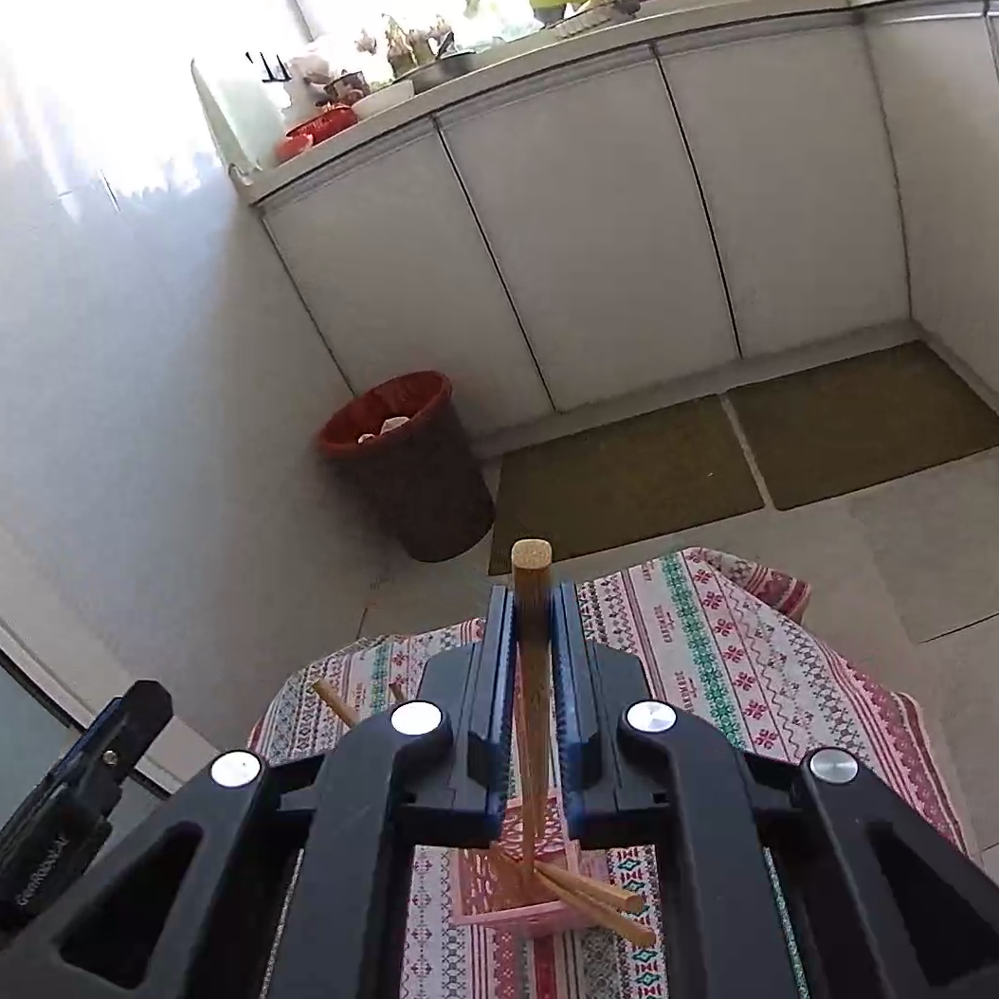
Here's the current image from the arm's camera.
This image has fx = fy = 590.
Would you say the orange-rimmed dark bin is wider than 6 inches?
Yes
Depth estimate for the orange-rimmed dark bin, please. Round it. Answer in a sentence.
The scene depth at the orange-rimmed dark bin is 40 inches.
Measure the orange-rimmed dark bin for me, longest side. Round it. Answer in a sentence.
Tip to tip, the orange-rimmed dark bin measures about 15 inches.
